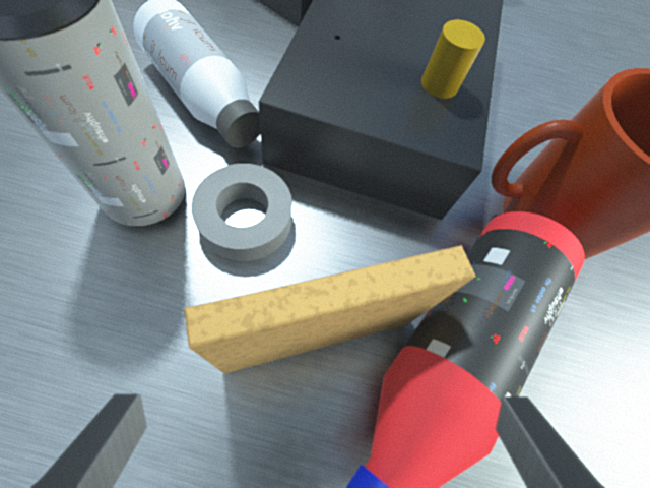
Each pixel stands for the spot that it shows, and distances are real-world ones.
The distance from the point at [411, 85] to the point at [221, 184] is 0.136 m.
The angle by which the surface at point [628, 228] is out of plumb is 1 deg.
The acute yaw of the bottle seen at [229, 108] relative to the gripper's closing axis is 53 deg.
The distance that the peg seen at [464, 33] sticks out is 0.034 m.
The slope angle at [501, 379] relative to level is 20 deg.
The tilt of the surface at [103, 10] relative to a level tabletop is 90 deg.
